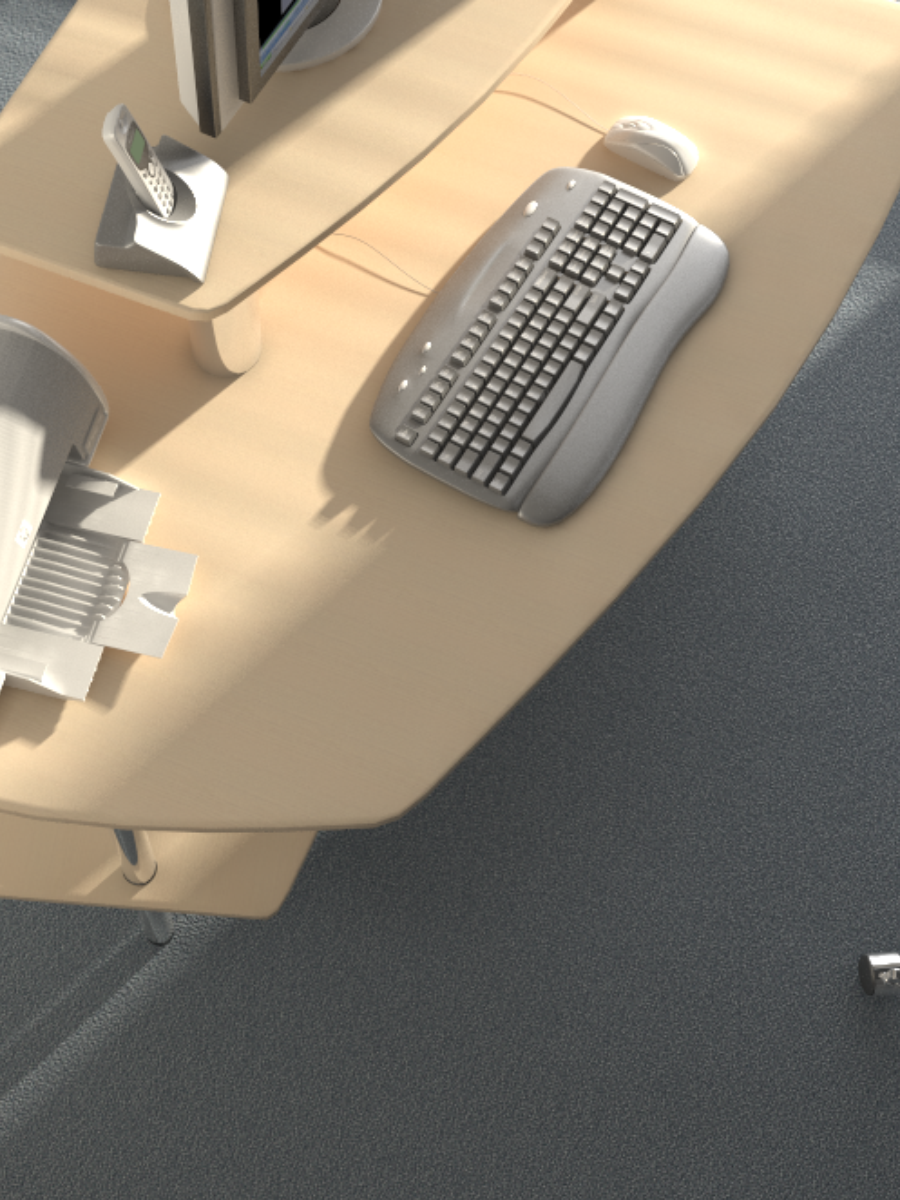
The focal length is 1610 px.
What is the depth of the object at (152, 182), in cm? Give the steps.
Opposite edges: (122, 104), (122, 269)
Real span ≈ 17.1 cm
Span in pixels = 269 − 104 = 165 px
Depth = focal length × real span / span in pixels = 1610 × 17.1 / 165 = 166.9 cm
